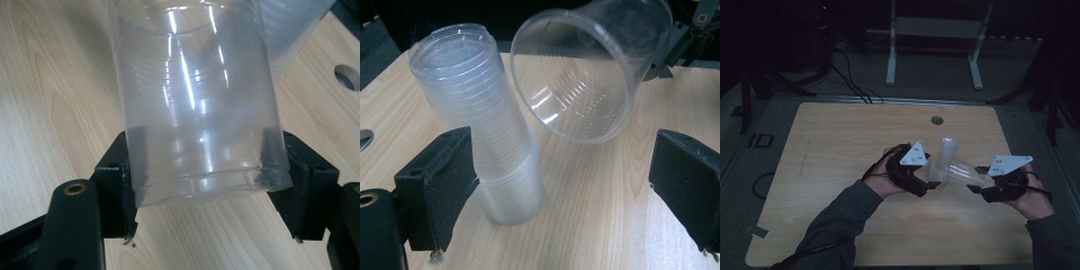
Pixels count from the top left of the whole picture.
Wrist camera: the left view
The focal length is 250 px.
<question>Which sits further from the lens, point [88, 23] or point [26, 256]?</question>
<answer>point [88, 23]</answer>
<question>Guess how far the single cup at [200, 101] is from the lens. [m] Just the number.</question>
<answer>0.070</answer>
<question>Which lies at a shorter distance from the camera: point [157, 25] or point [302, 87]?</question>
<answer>point [157, 25]</answer>
